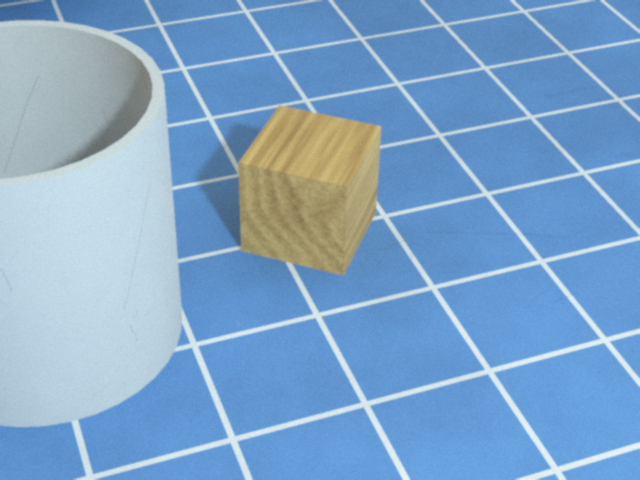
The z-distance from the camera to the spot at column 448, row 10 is 50.3 cm.
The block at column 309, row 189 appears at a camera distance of 34.5 cm.
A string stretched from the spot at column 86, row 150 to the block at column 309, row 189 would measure 6.8 cm.
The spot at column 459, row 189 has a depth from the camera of 39.9 cm.
